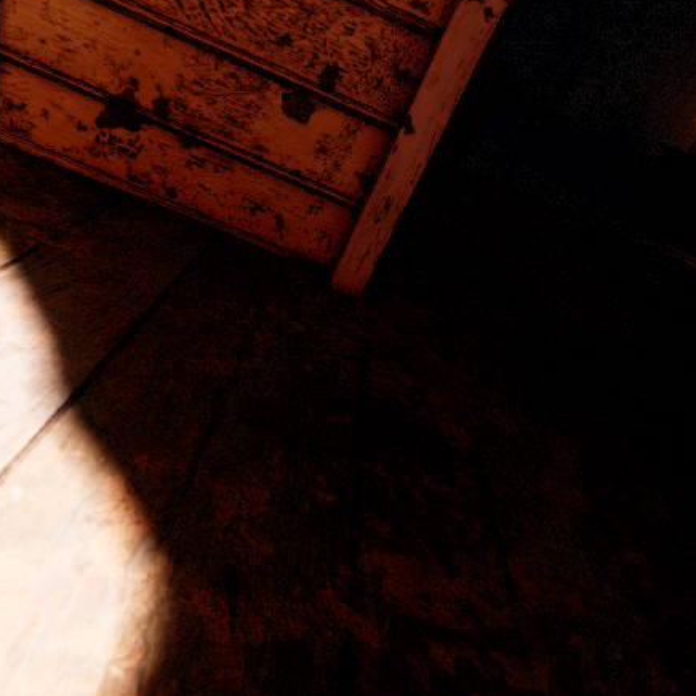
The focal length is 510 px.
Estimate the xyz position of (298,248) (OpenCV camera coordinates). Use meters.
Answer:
(-0.15, -0.28, 1.42)

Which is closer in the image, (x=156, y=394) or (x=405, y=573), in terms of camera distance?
(x=405, y=573)

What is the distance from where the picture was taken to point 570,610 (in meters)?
0.80

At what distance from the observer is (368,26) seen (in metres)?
1.17

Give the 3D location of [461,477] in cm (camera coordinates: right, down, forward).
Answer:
(20, 23, 94)

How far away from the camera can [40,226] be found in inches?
40.6

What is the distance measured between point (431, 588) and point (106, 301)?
72 cm

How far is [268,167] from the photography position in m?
1.31

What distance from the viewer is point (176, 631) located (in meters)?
0.52

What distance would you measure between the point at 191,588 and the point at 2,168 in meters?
1.16

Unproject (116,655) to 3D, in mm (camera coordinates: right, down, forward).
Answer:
(-223, 292, 476)

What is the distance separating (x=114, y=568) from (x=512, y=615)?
1.75ft

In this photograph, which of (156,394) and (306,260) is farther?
(306,260)

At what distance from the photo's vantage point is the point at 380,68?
1.20 metres

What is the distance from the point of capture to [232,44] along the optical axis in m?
1.17

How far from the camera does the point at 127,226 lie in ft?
3.90

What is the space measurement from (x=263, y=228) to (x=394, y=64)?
518mm

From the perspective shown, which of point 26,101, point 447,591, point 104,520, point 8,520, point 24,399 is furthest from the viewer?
point 26,101

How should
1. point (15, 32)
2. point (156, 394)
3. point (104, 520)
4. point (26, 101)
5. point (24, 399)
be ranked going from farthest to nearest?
point (26, 101), point (15, 32), point (156, 394), point (24, 399), point (104, 520)

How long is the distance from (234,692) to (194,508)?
0.21m

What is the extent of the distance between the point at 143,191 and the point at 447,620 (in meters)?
1.24

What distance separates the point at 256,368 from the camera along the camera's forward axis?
36.7 inches

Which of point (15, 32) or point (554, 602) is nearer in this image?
point (554, 602)
